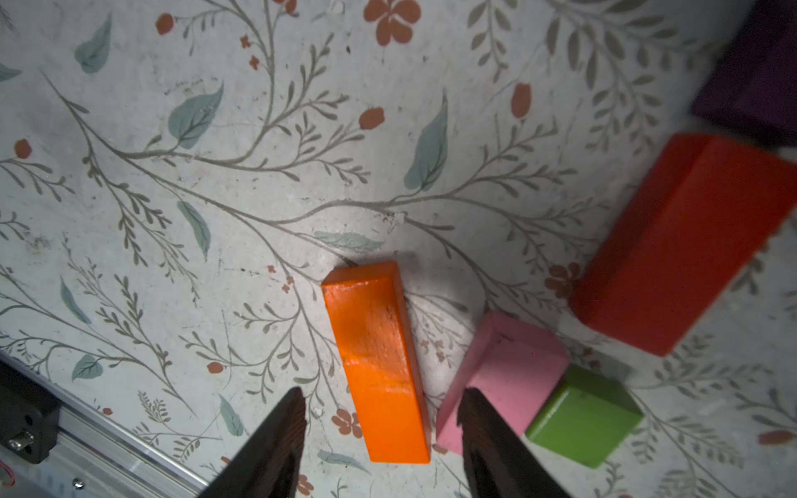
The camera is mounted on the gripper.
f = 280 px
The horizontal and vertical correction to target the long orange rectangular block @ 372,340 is 6 mm to the left and 7 mm up.
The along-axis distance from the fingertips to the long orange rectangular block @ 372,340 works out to 20 mm.
